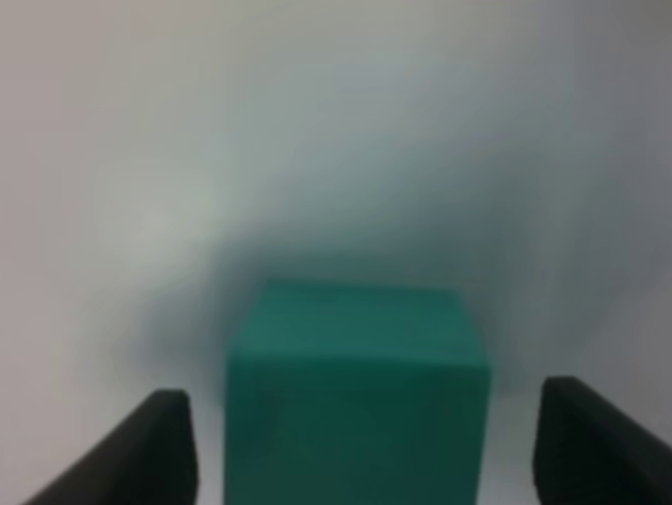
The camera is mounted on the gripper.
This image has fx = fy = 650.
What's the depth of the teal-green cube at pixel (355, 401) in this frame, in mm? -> The camera is 107 millimetres from the teal-green cube at pixel (355, 401).
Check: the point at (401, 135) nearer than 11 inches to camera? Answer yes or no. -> yes
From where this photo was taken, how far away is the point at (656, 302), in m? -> Looks like 0.140 metres.
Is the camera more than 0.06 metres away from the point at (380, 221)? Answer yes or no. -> yes
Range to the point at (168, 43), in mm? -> 132 millimetres from the camera.
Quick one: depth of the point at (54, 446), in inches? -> 5.9 inches.
